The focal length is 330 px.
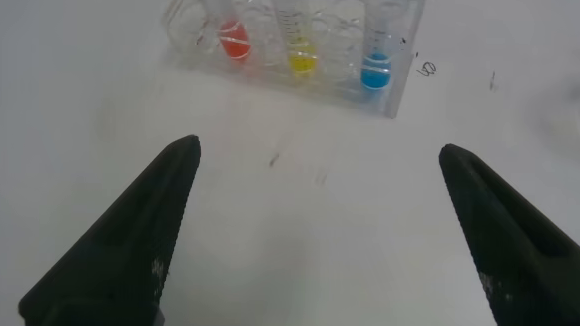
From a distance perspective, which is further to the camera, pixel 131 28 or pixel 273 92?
pixel 131 28

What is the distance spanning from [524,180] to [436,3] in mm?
218

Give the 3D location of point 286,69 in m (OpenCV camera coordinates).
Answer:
(-0.004, -0.101, 0.353)

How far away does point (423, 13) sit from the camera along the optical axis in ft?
1.20

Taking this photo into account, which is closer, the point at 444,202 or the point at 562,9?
the point at 444,202

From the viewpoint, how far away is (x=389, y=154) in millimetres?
309

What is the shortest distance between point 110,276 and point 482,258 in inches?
3.78

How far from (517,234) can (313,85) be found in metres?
0.29

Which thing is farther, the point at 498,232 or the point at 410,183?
the point at 410,183

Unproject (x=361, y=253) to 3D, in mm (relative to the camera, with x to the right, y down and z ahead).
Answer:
(62, 79, 281)

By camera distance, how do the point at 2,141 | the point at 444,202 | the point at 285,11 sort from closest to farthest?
the point at 285,11 < the point at 444,202 < the point at 2,141

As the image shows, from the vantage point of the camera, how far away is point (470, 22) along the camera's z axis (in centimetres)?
35.0

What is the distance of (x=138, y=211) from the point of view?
0.08m

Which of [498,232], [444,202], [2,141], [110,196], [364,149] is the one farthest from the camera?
[2,141]

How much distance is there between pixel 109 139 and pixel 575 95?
1.571 ft

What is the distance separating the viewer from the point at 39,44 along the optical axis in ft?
1.44

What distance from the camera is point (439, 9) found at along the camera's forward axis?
36.3cm

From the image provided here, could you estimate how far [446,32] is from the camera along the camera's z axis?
0.35m

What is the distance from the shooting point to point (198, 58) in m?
0.39

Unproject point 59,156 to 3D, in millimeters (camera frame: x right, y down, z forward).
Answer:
(-260, -7, 366)

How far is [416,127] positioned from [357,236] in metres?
0.12

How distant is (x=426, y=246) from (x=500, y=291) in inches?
8.05

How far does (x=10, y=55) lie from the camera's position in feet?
1.45
